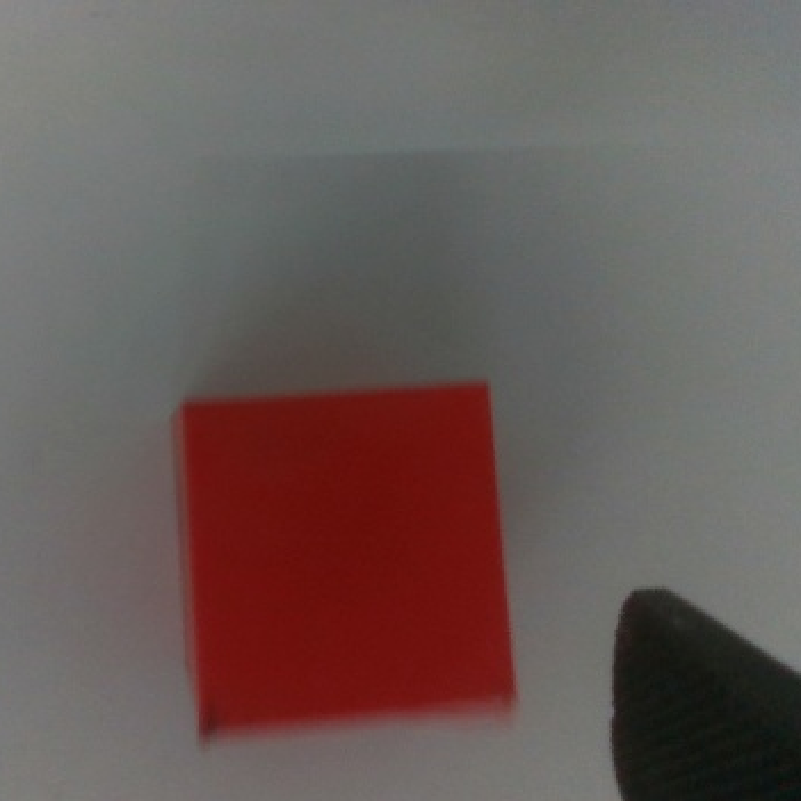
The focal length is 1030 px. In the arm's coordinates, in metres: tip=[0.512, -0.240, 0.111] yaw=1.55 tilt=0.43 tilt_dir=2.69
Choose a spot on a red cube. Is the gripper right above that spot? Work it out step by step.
Red cube: at (341, 560)
Spot straight below the gripper: (240, 614)
Offset right in the image ≈ 0.016 m
Offset up in the image ≈ 0.008 m
Image right, in the arm's axes = (cos(yaw), sin(yaw)) = (cos(1.55), sin(1.55)) = (0.021, 1.000)
Image up, in the arm's axes = (-sin(yaw), cos(yaw)) = (-1.000, 0.021)
Move = offset right × image right + offset up × image up = 0.016 × (0.021, 1.000) + 0.008 × (-1.000, 0.021) = (-0.008, 0.016) m
Target = tip + move = (0.512, -0.240) + (-0.008, 0.016) = (0.504, -0.224) m
Distance to move = √((-0.008)² + 0.016²) = 0.018 m
Lined up (within 0.02 m)? 0.018 < 0.02, so yes
